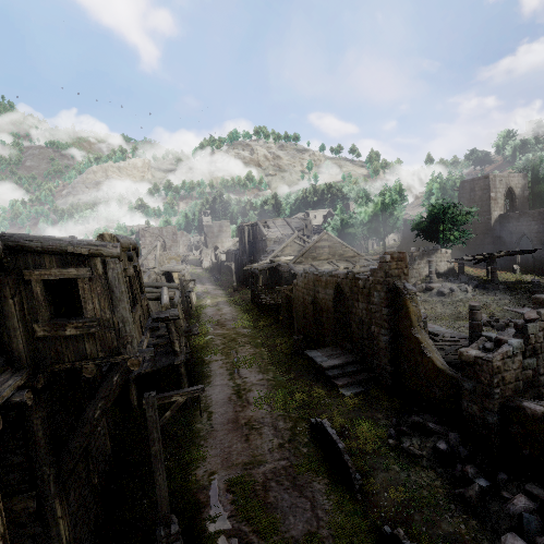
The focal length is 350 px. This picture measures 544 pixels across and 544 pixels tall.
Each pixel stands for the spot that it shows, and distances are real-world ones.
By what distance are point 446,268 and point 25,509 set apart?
3675 cm

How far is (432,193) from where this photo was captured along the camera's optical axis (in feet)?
212

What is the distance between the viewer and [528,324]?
12095mm

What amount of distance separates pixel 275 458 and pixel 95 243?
9.88 m

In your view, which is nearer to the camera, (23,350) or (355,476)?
(23,350)

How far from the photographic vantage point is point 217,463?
42.4 ft

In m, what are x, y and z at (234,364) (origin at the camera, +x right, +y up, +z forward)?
(-2.36, -5.92, 22.34)

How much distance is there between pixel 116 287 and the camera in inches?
328

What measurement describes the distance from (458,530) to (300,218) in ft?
170

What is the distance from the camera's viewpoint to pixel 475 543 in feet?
30.8

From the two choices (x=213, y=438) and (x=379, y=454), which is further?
(x=213, y=438)

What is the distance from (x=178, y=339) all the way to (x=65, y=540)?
9.95 meters

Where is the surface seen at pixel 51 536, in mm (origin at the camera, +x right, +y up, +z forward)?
(-5010, -6033, 8088)

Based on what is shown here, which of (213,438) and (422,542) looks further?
(213,438)

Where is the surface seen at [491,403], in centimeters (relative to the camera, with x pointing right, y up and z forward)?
(726, -438, 1141)

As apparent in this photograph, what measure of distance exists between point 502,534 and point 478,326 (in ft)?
27.1

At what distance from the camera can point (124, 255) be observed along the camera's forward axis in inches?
385

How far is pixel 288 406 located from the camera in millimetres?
16577

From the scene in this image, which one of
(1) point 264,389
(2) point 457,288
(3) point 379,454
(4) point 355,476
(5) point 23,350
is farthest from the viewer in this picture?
(2) point 457,288

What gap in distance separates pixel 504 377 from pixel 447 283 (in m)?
20.7

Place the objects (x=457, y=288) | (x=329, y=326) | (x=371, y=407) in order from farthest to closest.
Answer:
(x=457, y=288)
(x=329, y=326)
(x=371, y=407)

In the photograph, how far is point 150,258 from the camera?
58419 millimetres

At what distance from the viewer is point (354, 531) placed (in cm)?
980
